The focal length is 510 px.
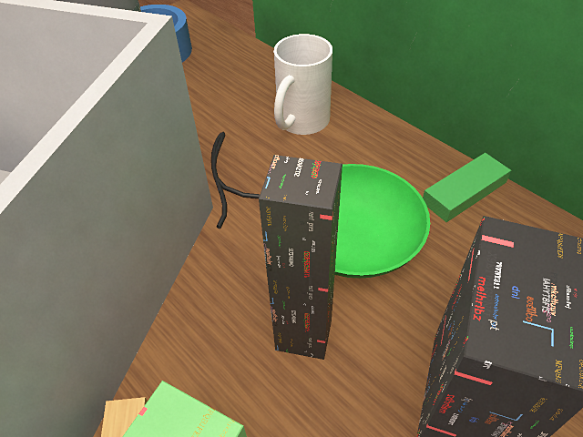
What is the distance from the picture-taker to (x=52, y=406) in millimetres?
341

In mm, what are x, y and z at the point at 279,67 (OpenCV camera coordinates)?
(-14, -169, 575)

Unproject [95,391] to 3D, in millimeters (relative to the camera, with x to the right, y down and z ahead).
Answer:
(-150, 132, 391)

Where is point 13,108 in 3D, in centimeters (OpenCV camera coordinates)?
(-27.6, -10.9, 50.6)

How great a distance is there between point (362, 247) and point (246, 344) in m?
0.151

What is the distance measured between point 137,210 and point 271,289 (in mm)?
124

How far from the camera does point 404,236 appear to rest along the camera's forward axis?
511 mm

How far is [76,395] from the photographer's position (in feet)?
1.207

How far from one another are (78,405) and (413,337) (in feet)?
0.904

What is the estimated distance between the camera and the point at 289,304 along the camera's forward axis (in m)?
0.380

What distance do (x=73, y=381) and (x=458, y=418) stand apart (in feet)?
0.858

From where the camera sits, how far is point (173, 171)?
0.445 meters

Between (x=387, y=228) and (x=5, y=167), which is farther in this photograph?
(x=5, y=167)

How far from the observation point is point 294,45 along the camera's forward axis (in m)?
0.606

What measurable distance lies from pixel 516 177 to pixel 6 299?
0.694 metres

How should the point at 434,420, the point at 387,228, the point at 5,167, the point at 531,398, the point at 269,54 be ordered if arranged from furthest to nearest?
1. the point at 269,54
2. the point at 5,167
3. the point at 387,228
4. the point at 434,420
5. the point at 531,398

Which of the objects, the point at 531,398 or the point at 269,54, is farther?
the point at 269,54

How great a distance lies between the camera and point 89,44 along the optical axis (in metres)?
0.415

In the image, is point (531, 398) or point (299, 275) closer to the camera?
point (531, 398)

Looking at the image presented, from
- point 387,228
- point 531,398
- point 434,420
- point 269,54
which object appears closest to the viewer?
point 531,398

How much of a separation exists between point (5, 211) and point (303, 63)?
1.435 ft

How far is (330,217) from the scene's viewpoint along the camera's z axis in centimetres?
29.5

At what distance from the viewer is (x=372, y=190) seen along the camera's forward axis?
1.789 ft
